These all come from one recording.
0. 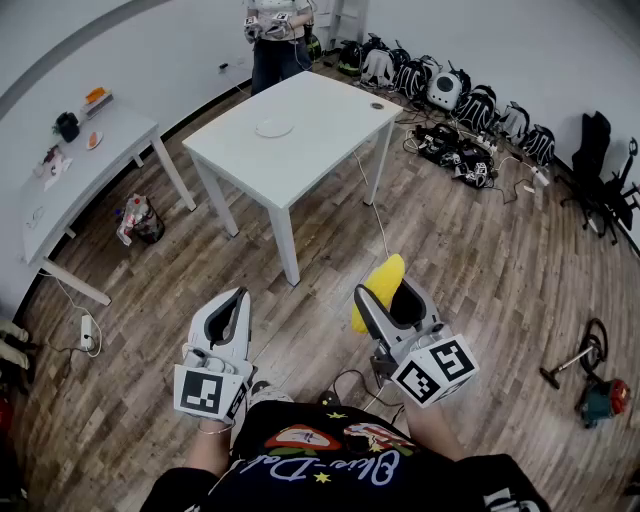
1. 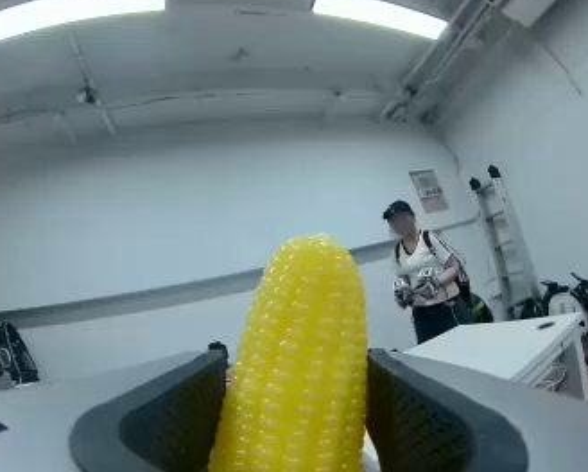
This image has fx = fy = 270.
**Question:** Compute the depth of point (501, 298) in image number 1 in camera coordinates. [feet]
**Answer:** around 8.8 feet

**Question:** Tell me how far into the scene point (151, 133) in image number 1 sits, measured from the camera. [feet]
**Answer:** around 8.1 feet

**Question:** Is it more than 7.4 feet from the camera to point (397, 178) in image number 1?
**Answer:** yes

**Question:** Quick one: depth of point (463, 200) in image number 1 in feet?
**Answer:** around 9.9 feet

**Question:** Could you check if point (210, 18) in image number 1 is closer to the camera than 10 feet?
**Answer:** yes

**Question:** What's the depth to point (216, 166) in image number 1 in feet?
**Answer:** around 8.2 feet

